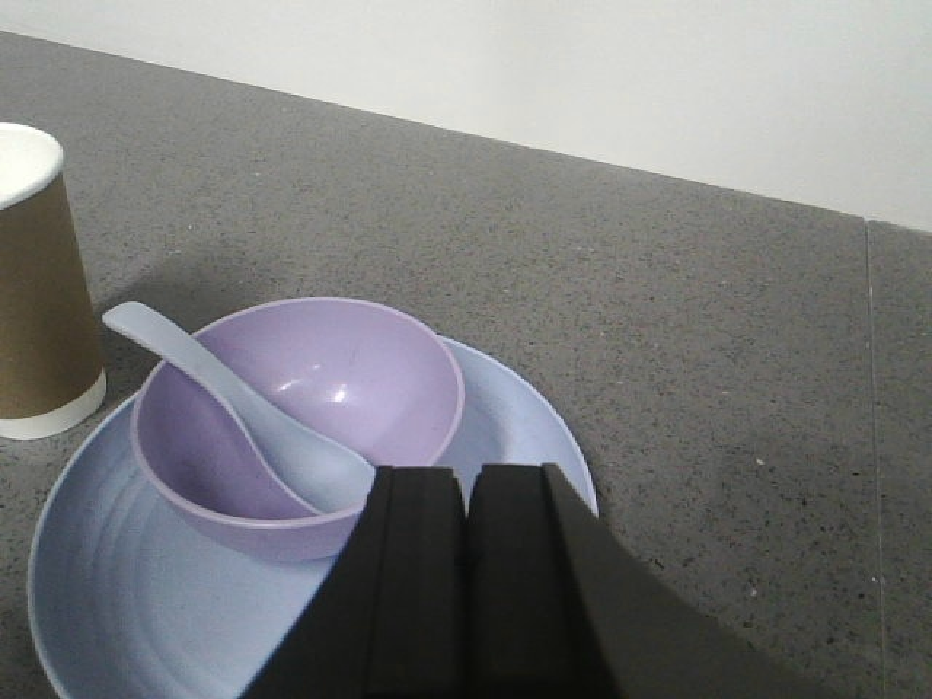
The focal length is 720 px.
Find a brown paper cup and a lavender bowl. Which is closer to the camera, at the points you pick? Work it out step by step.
Brown paper cup: pixel (37, 291), depth ≈ 31.4 cm
Lavender bowl: pixel (307, 415), depth ≈ 35.4 cm
Depths: 31.4 < 35.4
Closer to the camera: brown paper cup
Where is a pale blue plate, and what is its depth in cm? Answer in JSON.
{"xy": [102, 597], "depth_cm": 28.2}
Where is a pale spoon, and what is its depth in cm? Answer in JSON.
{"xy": [255, 423], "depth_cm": 32.2}
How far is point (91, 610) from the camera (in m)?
0.275
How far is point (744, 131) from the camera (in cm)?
56.9
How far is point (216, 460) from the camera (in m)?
0.320
